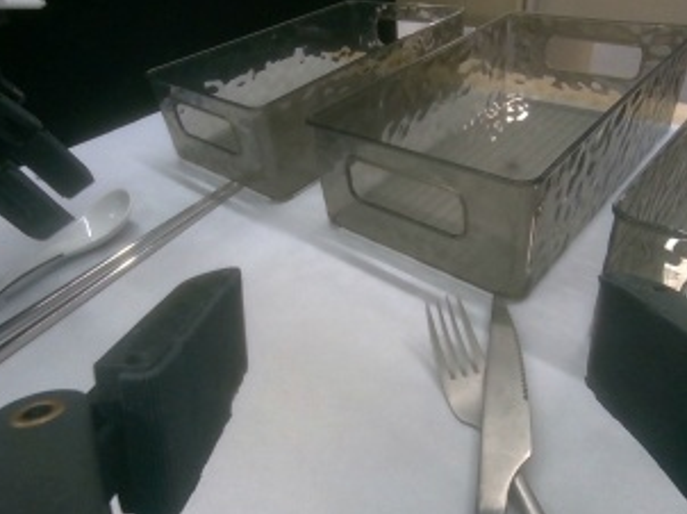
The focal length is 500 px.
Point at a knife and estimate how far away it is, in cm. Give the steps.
Pixel: (506, 428)
Opposite edges: (482, 417), (528, 419)
Span in pixels = √((528 − 482)² + (419 − 417)²) = 46 px
True span ≈ 1.9 cm
Depth = focal length × true span / span in pixels = 500 × 1.9 / 46 = 20.7 cm
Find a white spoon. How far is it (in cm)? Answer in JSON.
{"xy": [96, 226], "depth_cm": 37.8}
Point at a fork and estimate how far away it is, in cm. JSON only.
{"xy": [458, 353], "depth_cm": 25.0}
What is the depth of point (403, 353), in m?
0.254
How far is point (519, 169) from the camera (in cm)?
37.5
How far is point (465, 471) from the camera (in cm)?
20.3
